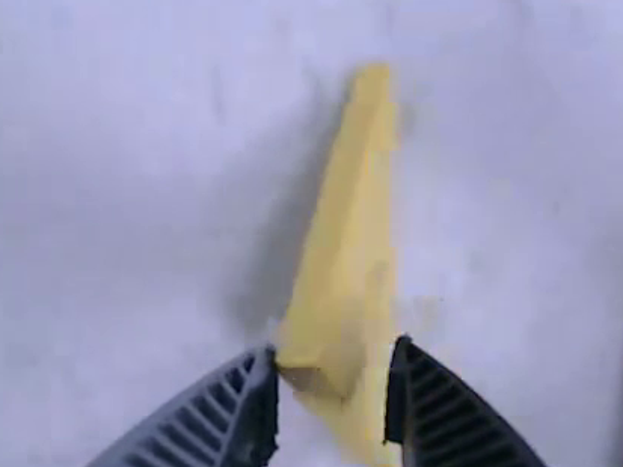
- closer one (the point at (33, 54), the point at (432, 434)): The point at (432, 434).
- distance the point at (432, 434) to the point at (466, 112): 7cm.
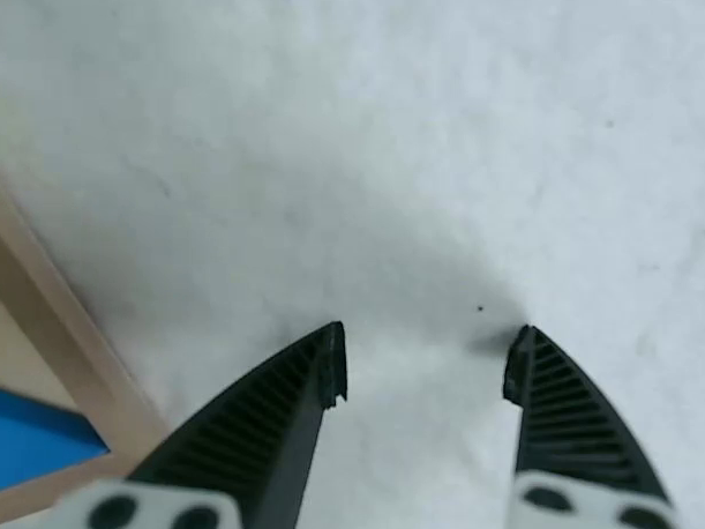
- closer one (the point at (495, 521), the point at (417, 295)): The point at (417, 295).
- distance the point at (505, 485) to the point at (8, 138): 15cm.
